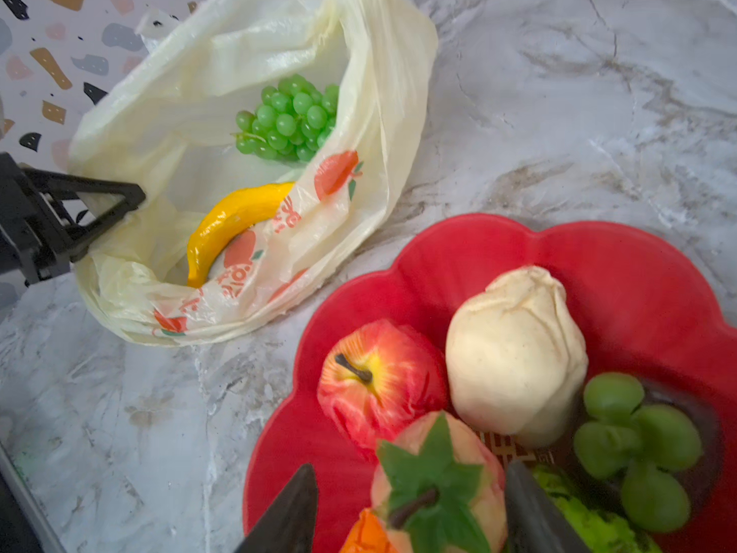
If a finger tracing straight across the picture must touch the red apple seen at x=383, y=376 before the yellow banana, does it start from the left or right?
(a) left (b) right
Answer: (b) right
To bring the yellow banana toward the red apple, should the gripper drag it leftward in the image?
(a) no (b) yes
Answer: (a) no
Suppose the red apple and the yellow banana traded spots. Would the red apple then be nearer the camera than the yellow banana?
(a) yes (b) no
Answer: (b) no
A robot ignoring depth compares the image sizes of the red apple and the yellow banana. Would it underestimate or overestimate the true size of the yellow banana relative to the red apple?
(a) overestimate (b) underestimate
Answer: (b) underestimate
